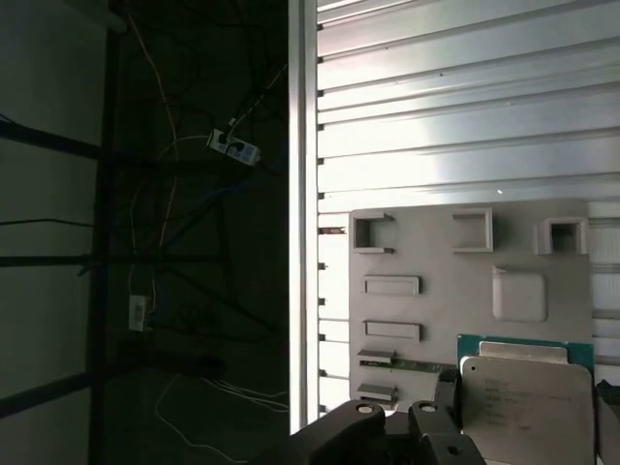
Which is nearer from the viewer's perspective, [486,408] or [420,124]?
[486,408]

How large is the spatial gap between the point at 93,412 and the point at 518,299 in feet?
5.864

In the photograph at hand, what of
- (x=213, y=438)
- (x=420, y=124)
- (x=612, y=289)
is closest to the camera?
(x=612, y=289)

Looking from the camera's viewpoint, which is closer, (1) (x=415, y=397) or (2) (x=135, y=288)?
(1) (x=415, y=397)

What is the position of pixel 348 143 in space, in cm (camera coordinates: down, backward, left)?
(-9.9, -39.7, -4.2)

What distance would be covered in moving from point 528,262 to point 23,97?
158.2 cm

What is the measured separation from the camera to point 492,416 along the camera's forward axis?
0.462 feet

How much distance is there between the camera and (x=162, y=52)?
1495 millimetres

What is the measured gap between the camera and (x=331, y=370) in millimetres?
399

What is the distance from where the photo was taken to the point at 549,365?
0.137m

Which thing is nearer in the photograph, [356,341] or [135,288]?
[356,341]

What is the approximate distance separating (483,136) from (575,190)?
90mm

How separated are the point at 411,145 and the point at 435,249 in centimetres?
10.3

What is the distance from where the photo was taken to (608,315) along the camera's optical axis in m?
0.306

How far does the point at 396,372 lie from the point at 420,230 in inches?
5.33

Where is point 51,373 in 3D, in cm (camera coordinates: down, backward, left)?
(50.0, -142.3, 96.1)

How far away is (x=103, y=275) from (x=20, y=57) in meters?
0.823

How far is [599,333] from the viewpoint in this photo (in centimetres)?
30.7

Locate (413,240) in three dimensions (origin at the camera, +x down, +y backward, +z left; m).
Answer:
(0.001, -0.370, -0.101)

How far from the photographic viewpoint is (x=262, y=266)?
4.229 ft

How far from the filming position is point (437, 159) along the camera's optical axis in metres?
0.365

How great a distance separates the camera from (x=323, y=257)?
409mm

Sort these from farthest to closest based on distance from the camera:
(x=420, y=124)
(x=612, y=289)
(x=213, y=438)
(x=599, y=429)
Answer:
(x=213, y=438)
(x=420, y=124)
(x=612, y=289)
(x=599, y=429)
